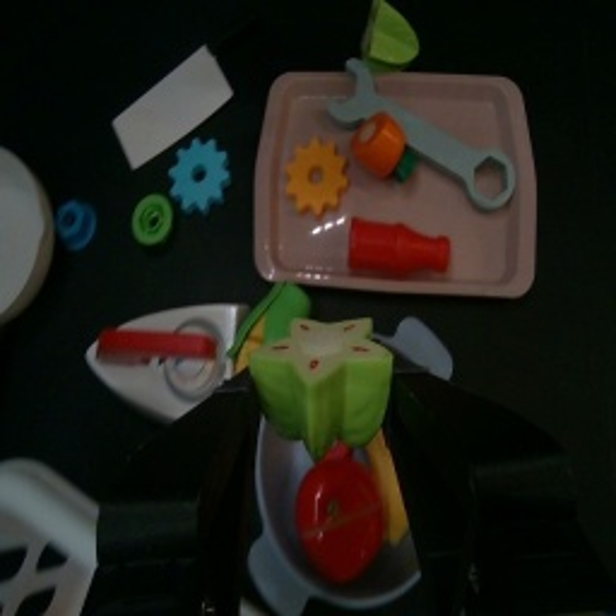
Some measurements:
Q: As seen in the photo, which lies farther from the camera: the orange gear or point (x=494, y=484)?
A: The orange gear
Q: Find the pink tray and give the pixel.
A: (x=494, y=253)
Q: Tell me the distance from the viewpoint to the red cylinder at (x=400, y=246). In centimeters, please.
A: Roughly 27.5 centimeters
